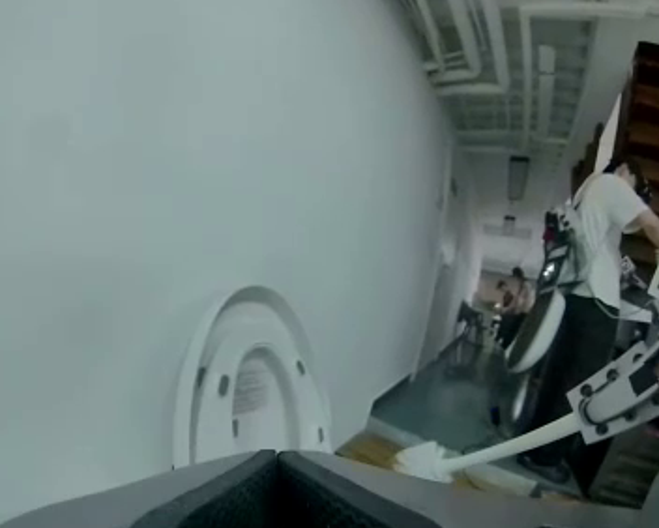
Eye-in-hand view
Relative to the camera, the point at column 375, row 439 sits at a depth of 1449 mm.
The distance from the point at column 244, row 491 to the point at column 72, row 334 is 473 mm.
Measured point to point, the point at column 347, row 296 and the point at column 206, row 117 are 797 mm apart.
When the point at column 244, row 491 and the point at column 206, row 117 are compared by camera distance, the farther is the point at column 206, row 117.
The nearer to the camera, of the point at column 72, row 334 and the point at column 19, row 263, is the point at column 19, row 263.
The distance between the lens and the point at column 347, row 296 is 1120 mm.
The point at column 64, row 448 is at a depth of 295 mm.
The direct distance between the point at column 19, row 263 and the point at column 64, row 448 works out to 344 mm.
